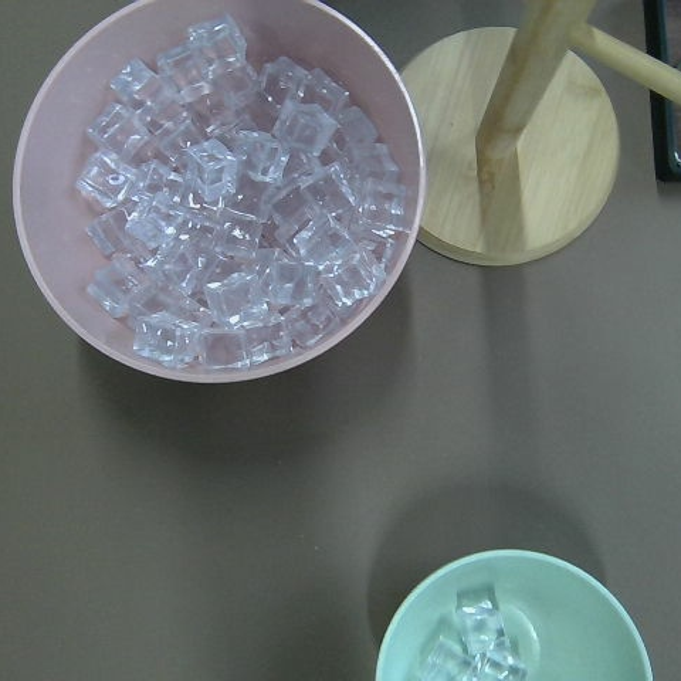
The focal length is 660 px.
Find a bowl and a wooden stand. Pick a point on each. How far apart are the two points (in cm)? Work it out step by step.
Bowl: pixel (304, 31), depth ≈ 34.4 cm
Wooden stand: pixel (515, 114), depth ≈ 34.3 cm
Offset in the image plane ≈ 11.9 cm
Depth offset = 34.4 − 34.3 = 0.1 cm
Distance = √(offset in the image plane² + depth offset²) = √(11.9² + 0.1²) = 11.9 cm
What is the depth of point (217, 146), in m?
0.360
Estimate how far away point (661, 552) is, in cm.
38.5
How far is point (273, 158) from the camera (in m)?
0.359
